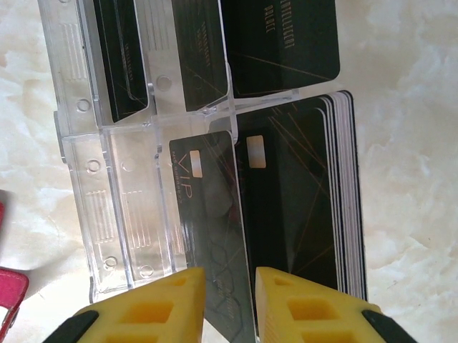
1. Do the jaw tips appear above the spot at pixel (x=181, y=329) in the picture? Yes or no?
Yes
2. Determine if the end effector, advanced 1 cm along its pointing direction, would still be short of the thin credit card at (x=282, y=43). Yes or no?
Yes
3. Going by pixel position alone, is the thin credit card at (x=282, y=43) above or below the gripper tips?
Above
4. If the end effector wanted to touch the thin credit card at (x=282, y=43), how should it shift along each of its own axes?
1.6 cm right, then 7.1 cm up, then 2.7 cm forward
